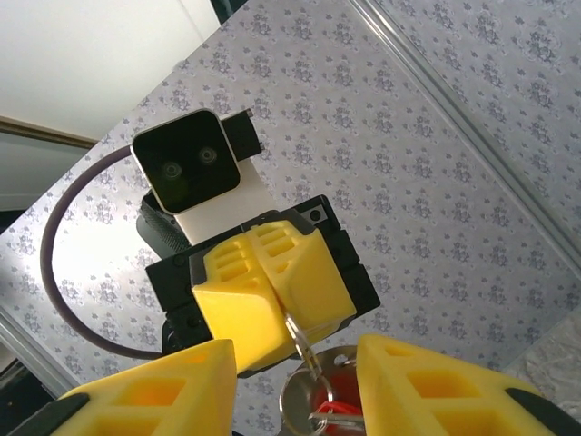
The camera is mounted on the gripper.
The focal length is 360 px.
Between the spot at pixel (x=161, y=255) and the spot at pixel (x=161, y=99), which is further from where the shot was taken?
Of the spot at pixel (x=161, y=99) and the spot at pixel (x=161, y=255), the more remote from the camera is the spot at pixel (x=161, y=99).
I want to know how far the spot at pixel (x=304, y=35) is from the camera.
The estimated depth of the spot at pixel (x=304, y=35) from the camera is 74.5 cm.
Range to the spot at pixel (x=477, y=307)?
The z-distance from the camera to the spot at pixel (x=477, y=307) is 78.6 cm.
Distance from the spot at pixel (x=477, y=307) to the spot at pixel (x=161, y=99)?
Going straight from the spot at pixel (x=161, y=99) to the spot at pixel (x=477, y=307) covers 82.7 cm.
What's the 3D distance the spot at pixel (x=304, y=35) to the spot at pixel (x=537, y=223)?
A string stretched from the spot at pixel (x=304, y=35) to the spot at pixel (x=537, y=223) would measure 64.8 cm.
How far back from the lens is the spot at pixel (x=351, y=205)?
From where the picture was taken, the spot at pixel (x=351, y=205) is about 77.0 cm away.
